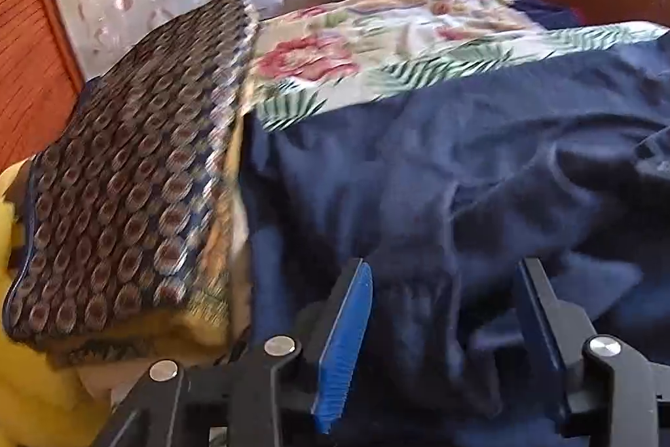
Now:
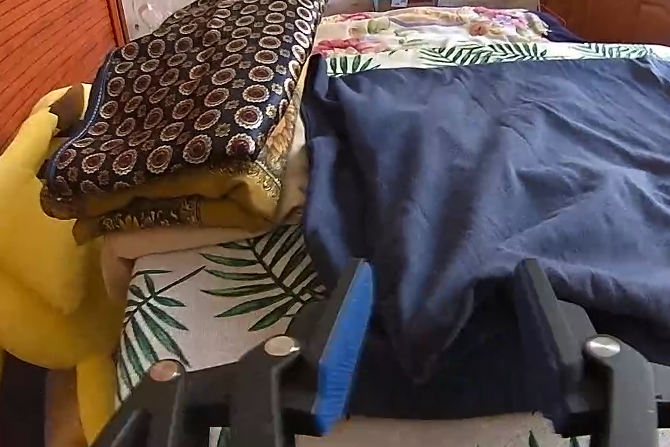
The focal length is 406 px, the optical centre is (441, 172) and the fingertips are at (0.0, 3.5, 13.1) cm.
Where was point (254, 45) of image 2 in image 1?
[167, 142]
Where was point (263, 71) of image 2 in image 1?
[179, 181]
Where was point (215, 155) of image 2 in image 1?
[147, 304]
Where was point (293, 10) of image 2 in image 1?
[209, 76]
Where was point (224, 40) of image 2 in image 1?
[138, 135]
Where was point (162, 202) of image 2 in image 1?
[116, 341]
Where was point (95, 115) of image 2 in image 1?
[32, 244]
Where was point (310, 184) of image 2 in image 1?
[257, 296]
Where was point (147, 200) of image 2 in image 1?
[101, 341]
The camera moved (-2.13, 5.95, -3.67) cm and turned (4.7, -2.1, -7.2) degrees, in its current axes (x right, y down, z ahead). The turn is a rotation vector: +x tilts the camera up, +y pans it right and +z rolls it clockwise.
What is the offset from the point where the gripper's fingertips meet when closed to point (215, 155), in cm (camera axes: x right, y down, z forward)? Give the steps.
In image 1: (147, 304)
Lens distortion: too large to triangulate
Depth ≈ 16.8 cm
Right of the camera ≈ -10.6 cm
Down from the camera ≈ -0.8 cm
From the fingertips = (right, down, depth) - fingertips = (-10.6, -0.8, 16.8) - (0.0, 3.5, 13.1) = (-10.6, -4.3, 3.7) cm
Would closing now pinch that exact spot? no
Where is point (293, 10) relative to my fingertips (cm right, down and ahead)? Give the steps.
In image 1: (209, 76)
Lens distortion: noticeable, but triangulation still works here
With the camera's turn undone = (209, 76) rotated by (-4.7, 2.1, 7.2) degrees = (243, 86)
Disparity in y = 86 - 10 = 76 px
Pixels from centre = 86 - 172 = -86 px
Depth = (focal length * move down - pixels from centre * move ahead) / disparity = (406 * 5.95 - (-86) * (-3.67)) / 76 = (2415.7 - 315.62) / 76 = 2100.08 / 76 = 27.6 cm
Right of the camera ≈ -11.3 cm
Down from the camera ≈ -12.3 cm
From the fingertips = (right, down, depth) - fingertips = (-11.3, -12.3, 27.6) - (0.0, 3.5, 13.1) = (-11.3, -15.8, 14.5) cm
Would closing now pinch that exact spot? no
